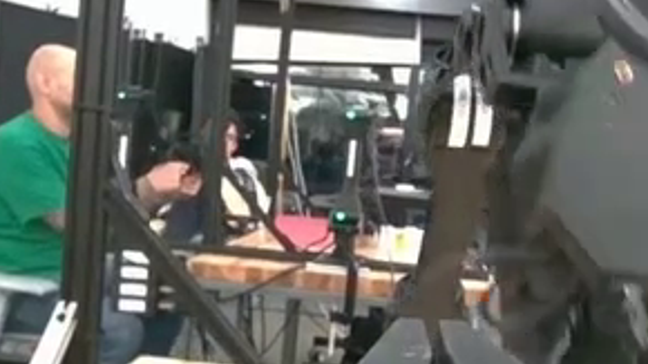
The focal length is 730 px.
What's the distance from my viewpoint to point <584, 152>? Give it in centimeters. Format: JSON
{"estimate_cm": 21.3}
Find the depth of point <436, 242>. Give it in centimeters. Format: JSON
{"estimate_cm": 63.7}
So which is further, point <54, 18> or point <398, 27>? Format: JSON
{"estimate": "point <398, 27>"}
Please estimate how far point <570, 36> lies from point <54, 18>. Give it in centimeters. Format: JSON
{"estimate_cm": 332.3}
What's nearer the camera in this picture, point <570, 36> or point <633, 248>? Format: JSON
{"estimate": "point <633, 248>"}
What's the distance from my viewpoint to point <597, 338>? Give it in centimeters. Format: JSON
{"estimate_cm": 25.2}
